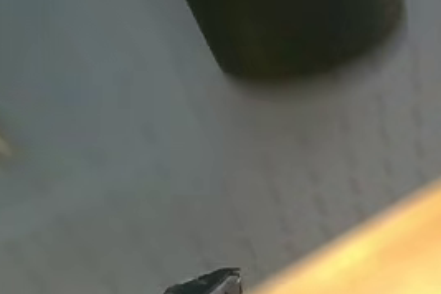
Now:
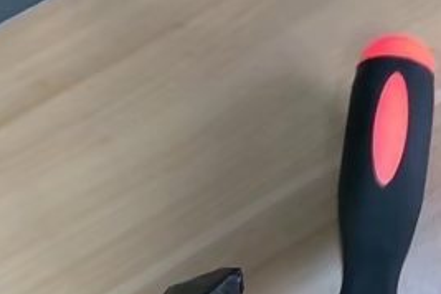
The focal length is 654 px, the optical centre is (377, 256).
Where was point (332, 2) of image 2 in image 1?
out of view
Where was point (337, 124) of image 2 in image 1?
out of view
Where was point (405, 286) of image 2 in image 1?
out of view
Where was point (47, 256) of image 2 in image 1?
out of view
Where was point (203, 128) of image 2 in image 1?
out of view
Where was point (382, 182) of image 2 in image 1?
out of view
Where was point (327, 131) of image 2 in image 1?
out of view
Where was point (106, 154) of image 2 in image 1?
out of view
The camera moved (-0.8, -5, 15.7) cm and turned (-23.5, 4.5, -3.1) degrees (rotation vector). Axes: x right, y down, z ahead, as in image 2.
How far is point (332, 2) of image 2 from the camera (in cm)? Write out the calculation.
Match in image 1: out of view, so can't triangulate
Estimated depth ≈ 20.6 cm
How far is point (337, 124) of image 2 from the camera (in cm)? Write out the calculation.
Match in image 1: out of view, so can't triangulate
Estimated depth ≈ 19.6 cm
